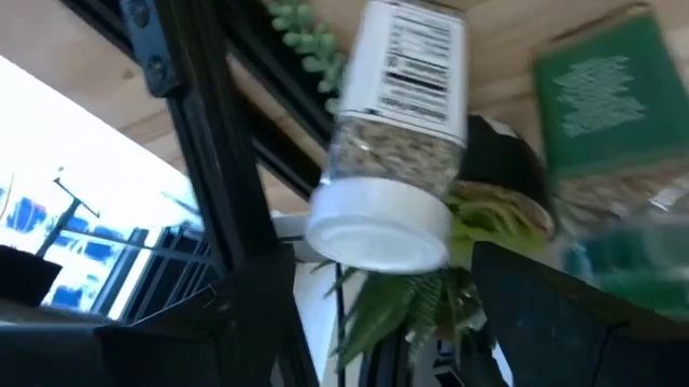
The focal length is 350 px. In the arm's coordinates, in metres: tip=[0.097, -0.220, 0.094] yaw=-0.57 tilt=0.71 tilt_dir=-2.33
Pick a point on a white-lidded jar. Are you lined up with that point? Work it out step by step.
White-lidded jar: at (390, 161)
Going straight down, the gripper lands at: (380, 248)
Error right in the image ≈ -0.001 m
Error up in the image ≈ 0.020 m
Image right, in the arm's axes = (cos(yaw), sin(yaw)) = (cos(-0.57), sin(-0.57)) = (0.842, -0.540)
Image up, in the arm's axes = (-sin(yaw), cos(yaw)) = (0.540, 0.842)
Move = error right × image right + error up × image up = -0.001 × (0.842, -0.540) + 0.020 × (0.540, 0.842) = (0.010, 0.017) m
Target = tip + move = (0.097, -0.220) + (0.010, 0.017) = (0.107, -0.203) m
Distance to move = √(0.010² + 0.017²) = 0.01972 m
Lined up (within 0.02 m)? 0.01972 < 0.02, so yes
